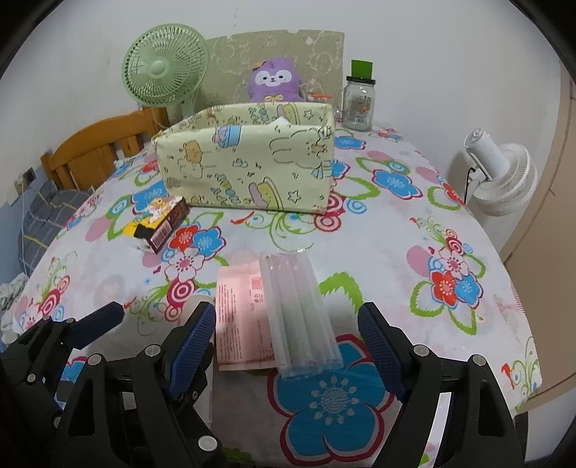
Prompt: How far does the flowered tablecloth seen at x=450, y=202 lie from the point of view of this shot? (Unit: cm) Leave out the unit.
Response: 26.3

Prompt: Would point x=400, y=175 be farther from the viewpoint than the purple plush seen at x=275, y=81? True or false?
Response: false

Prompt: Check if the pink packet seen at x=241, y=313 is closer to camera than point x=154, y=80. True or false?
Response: true

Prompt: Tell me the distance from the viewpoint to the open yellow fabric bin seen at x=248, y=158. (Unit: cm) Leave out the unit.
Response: 19.7

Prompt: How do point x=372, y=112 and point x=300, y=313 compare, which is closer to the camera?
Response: point x=300, y=313

